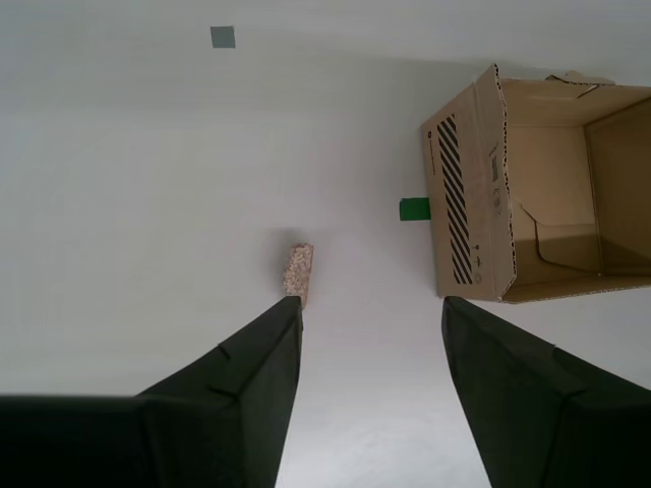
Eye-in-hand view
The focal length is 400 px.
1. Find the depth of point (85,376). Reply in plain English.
I'd estimate 35.0 centimeters.
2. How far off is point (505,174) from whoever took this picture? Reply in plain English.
Depth: 27.1 centimeters.
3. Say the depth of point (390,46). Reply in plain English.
44.1 centimeters or so.
